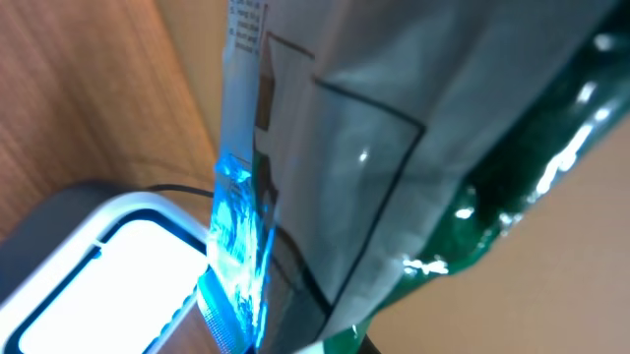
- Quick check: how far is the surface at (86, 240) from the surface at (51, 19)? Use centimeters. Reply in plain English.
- approx 14.8 cm
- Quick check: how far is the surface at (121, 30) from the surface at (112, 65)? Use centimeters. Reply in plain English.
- approx 2.8 cm
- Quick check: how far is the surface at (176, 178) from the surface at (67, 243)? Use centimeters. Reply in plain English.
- approx 14.9 cm
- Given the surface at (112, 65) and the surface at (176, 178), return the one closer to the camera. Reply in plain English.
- The closer one is the surface at (112, 65).
